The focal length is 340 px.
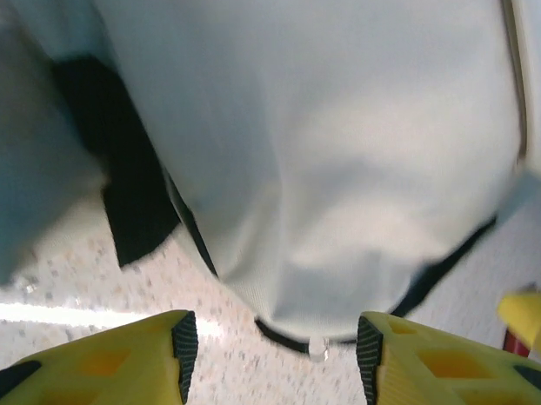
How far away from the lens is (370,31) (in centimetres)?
13.6

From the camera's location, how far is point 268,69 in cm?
12.4

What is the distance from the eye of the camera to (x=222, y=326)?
18.9 cm

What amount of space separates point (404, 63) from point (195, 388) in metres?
0.20

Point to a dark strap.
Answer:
(131, 195)

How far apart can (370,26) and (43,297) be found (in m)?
0.17

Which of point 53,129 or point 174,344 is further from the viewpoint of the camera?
point 53,129

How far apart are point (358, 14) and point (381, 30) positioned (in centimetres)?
1.2

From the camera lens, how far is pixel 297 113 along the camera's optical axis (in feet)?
0.44

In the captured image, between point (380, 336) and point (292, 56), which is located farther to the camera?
point (292, 56)

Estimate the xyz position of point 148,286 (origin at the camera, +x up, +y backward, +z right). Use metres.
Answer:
(-0.040, -0.161, -0.058)

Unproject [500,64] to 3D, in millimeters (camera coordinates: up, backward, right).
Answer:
(64, -156, 107)

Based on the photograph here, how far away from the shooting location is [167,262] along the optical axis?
0.538 feet

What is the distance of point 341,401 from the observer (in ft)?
0.88

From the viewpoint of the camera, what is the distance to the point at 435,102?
0.502 feet

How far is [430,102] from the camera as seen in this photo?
0.15 m

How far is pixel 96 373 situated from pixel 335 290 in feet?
0.37

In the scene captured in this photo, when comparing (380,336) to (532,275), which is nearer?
(380,336)
